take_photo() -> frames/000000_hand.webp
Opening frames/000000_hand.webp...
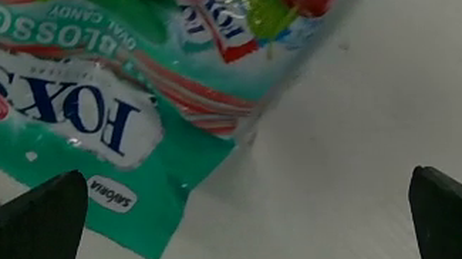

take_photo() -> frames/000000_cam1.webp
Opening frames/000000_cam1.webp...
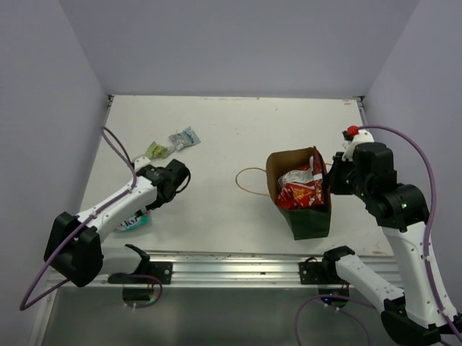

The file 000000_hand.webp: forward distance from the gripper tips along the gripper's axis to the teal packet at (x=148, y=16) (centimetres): 7.4
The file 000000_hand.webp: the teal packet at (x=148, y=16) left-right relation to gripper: left
